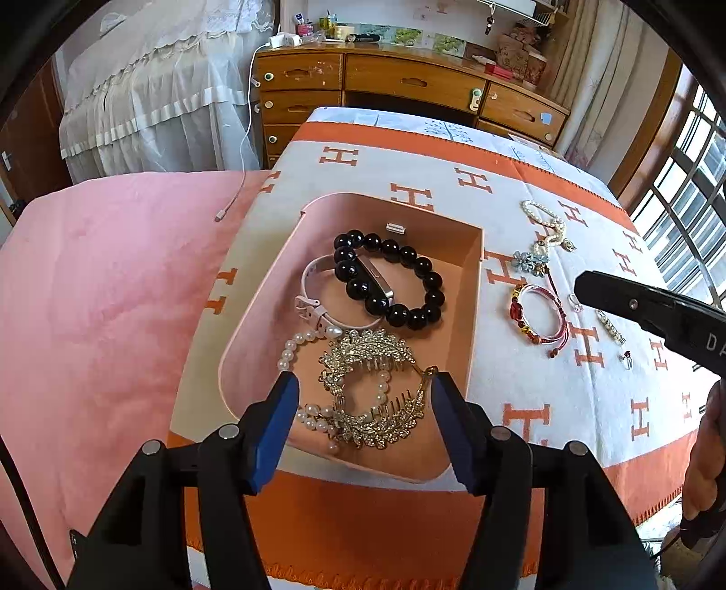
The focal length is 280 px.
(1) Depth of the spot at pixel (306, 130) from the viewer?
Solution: 0.355m
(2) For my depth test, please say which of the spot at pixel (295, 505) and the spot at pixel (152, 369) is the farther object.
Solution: The spot at pixel (152, 369)
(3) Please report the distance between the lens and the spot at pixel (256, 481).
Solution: 0.063m
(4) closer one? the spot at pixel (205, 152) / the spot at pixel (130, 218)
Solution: The spot at pixel (130, 218)
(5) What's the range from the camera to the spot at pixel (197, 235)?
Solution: 0.406m
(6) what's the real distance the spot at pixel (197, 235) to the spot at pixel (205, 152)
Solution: 0.868m
